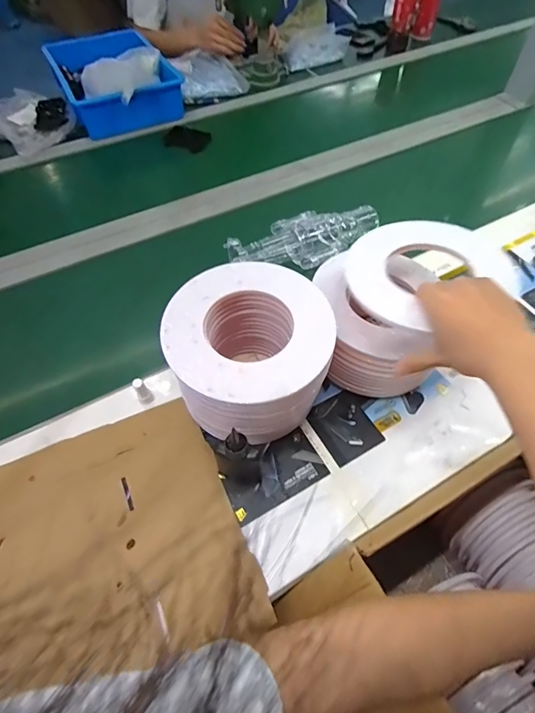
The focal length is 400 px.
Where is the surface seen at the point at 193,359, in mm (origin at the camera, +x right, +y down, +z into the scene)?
(-80, 3, 429)

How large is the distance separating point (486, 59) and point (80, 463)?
174.6cm

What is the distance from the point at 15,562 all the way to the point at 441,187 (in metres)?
1.036

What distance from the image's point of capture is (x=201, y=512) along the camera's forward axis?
50.5cm

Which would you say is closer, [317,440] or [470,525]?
[317,440]

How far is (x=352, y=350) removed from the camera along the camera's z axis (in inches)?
19.14

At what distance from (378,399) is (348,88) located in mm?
1143

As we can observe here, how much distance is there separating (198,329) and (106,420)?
22.9 centimetres

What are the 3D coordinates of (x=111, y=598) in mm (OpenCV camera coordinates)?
(-177, 276, 453)

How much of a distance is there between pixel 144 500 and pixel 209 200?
62.2cm

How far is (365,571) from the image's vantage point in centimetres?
43.4

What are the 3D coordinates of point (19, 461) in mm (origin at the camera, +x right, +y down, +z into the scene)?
(-323, 136, 516)

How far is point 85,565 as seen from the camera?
0.460m

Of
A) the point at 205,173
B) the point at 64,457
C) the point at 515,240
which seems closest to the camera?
the point at 64,457

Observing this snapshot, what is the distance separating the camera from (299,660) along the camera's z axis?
14.55 inches

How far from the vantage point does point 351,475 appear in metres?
0.518

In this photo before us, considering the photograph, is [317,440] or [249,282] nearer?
[249,282]

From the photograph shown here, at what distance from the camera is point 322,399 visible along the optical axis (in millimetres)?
577

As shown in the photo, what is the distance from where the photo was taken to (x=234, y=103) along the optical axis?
1.017 meters

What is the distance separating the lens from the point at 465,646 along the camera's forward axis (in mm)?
350

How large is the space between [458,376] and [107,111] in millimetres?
942

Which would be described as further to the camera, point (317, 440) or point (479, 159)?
point (479, 159)

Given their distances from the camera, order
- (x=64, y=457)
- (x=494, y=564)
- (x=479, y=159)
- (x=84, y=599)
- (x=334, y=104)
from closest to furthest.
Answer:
1. (x=84, y=599)
2. (x=64, y=457)
3. (x=494, y=564)
4. (x=479, y=159)
5. (x=334, y=104)
